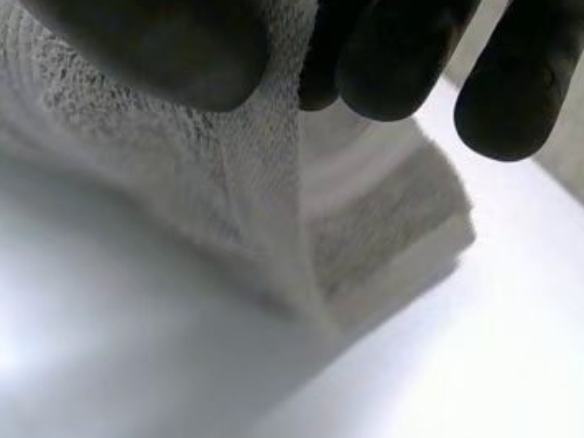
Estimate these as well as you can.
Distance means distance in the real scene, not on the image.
1. Measure point column 515, row 191 to point column 573, row 163, straight line.
0.106 m
2. What's the depth to point column 573, row 163?
0.613 m
3. What's the distance to point column 504, row 170 from the camera position?
0.568 m
4. So how far away from us is point column 464, row 175 in this picture?
0.512 m
5. Calculate the distance from point column 540, row 172 to point column 504, row 170.
0.062 m
6. Where along the depth axis is point column 540, row 172, counting from the camera?
0.608 m
7. So how far away from us is point column 515, row 191 in this picture?
0.549 m
